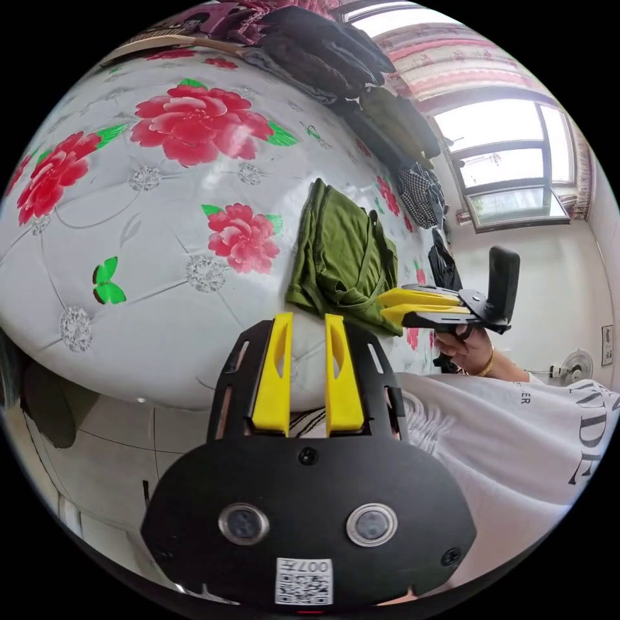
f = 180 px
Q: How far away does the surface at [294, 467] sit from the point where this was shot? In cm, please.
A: Maybe 4.2 cm.
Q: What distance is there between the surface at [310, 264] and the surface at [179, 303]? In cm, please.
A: They're about 15.3 cm apart.
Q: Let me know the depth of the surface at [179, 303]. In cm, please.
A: It's 12.7 cm away.
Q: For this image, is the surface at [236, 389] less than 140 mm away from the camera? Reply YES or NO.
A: YES.
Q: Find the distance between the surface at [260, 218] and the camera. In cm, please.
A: The surface at [260, 218] sits about 19.2 cm away.
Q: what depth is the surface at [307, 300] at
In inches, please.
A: The surface at [307, 300] sits about 8.5 in away.
